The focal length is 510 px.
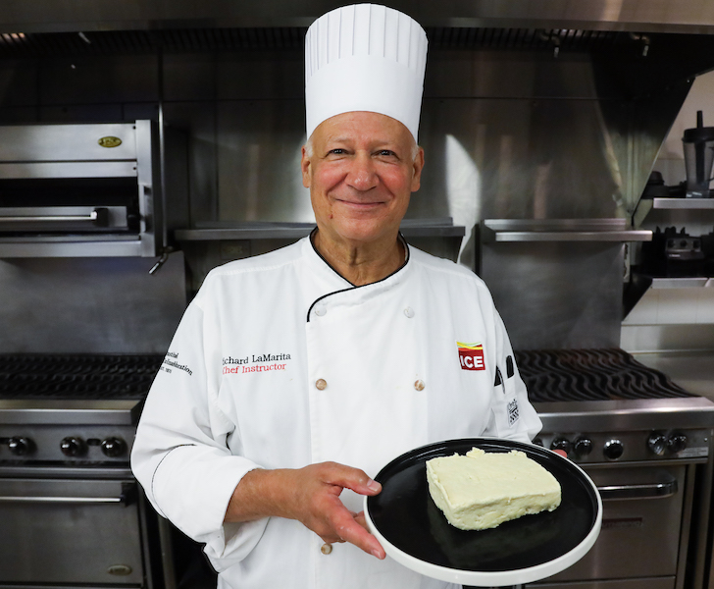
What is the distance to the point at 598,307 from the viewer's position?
2.45 m

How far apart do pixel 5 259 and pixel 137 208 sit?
2.89 ft

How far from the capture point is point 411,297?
1.20 meters

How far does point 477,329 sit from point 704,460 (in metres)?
1.23

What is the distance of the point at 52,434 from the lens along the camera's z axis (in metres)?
1.82

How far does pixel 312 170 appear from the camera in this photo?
1132mm

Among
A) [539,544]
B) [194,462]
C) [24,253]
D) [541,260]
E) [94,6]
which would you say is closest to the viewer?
[539,544]

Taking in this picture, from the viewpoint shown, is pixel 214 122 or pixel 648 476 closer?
pixel 648 476

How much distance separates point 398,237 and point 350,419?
1.66 feet

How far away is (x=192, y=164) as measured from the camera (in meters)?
2.37

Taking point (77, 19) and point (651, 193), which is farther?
point (651, 193)

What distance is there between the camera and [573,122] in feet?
7.80

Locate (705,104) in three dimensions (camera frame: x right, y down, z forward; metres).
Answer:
(1.69, -0.92, 2.46)

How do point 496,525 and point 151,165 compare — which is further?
point 151,165

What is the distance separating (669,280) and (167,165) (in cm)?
217

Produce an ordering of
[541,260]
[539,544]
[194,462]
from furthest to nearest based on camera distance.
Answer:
[541,260] → [194,462] → [539,544]

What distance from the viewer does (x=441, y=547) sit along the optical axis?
82cm

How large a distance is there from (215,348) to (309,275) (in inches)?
10.7

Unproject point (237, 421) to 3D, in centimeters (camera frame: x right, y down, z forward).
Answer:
(-25, 27, 109)

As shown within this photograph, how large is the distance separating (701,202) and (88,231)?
96.9 inches

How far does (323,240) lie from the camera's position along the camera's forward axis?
1215 millimetres

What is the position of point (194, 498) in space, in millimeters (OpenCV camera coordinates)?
(-302, 379, 945)

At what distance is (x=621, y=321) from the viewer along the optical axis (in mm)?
2475
